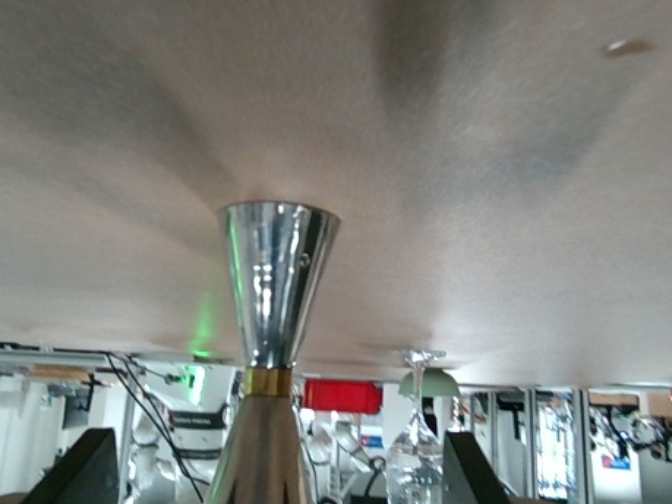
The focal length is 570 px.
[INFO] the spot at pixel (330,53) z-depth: 0.09 m
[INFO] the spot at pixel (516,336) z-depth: 0.49 m
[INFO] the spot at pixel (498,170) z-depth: 0.14 m
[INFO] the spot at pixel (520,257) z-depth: 0.22 m
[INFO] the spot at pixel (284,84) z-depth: 0.10 m
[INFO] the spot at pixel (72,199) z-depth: 0.17 m
